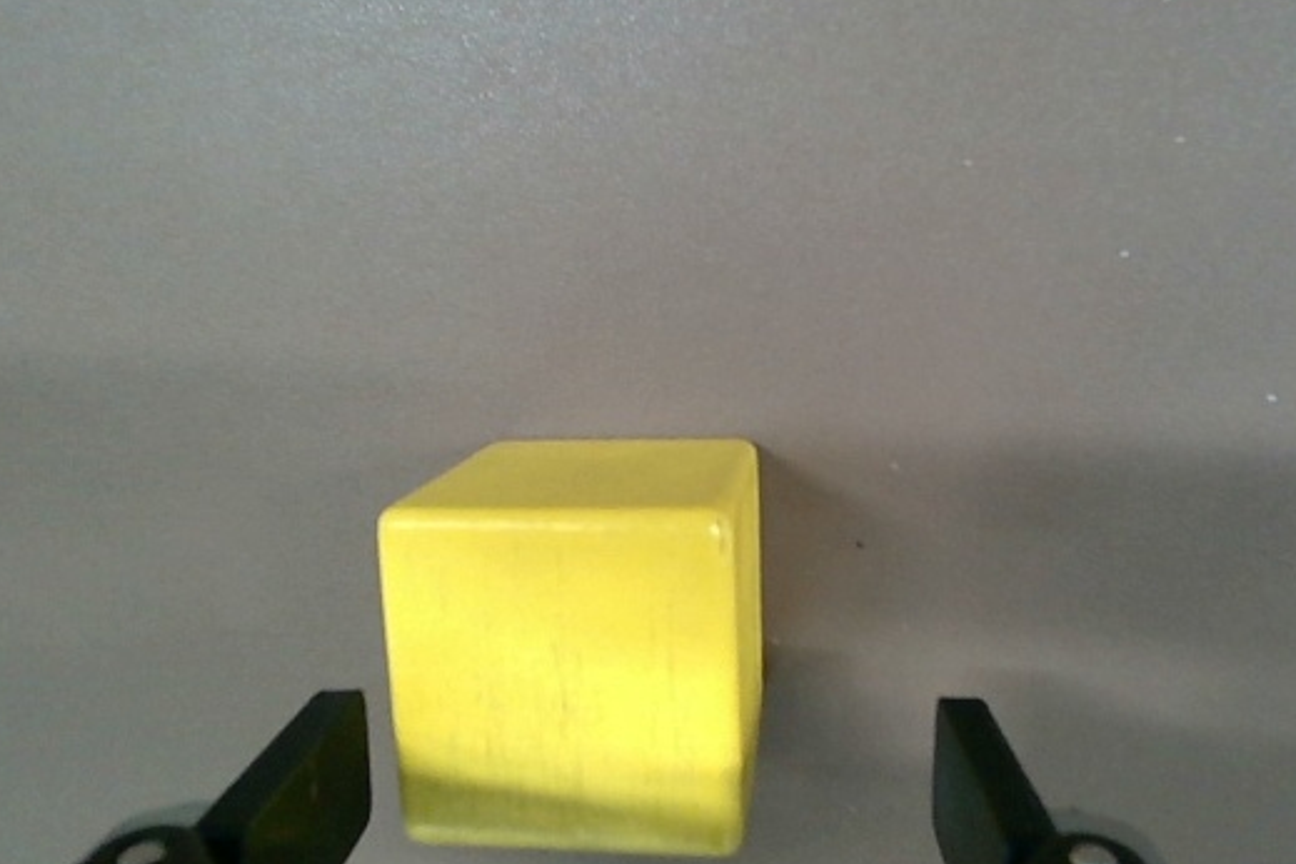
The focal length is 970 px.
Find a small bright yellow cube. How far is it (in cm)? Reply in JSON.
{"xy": [565, 580], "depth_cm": 13.0}
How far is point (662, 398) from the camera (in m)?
0.175
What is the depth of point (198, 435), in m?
0.186
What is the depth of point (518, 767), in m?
0.133
